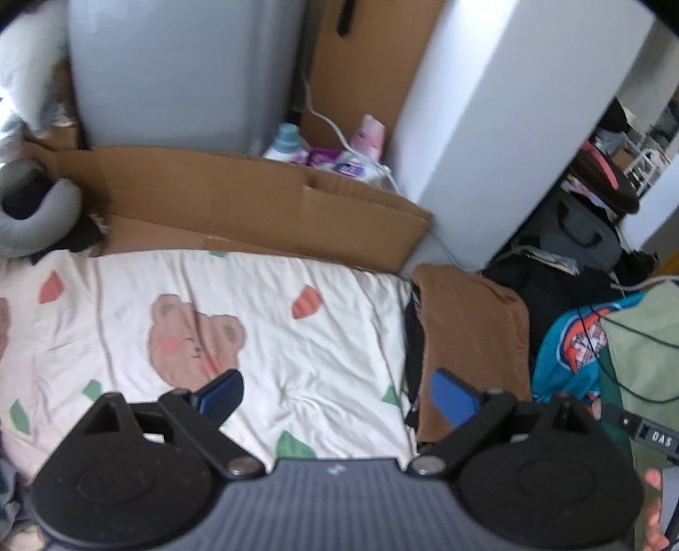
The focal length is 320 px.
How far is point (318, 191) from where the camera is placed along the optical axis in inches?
20.28

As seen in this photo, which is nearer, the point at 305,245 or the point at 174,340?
the point at 174,340

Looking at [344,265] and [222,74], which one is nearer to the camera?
[222,74]

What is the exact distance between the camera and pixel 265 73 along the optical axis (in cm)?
45.0

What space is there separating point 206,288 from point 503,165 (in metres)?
0.60

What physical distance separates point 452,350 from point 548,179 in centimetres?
37.2

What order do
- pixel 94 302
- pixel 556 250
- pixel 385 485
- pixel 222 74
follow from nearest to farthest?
pixel 385 485
pixel 222 74
pixel 94 302
pixel 556 250

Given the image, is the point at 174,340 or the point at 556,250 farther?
the point at 556,250

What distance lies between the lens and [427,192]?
0.53 meters

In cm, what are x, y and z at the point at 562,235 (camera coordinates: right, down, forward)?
(64.4, -18.1, 71.7)

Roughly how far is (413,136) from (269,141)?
12.17 inches

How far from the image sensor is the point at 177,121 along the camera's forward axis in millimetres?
481

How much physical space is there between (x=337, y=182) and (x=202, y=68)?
33.3 centimetres

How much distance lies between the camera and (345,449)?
480 mm

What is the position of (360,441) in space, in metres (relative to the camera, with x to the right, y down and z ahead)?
(0.040, 0.240, 0.492)

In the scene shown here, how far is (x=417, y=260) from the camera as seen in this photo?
677 millimetres

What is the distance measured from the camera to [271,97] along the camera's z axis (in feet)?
1.74

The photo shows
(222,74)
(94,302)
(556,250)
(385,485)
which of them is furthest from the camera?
(556,250)

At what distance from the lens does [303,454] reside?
0.47 meters

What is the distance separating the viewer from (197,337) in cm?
53.3

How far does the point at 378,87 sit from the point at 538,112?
0.41m

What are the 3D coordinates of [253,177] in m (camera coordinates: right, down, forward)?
(-0.154, -0.225, 0.539)

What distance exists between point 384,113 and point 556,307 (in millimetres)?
626
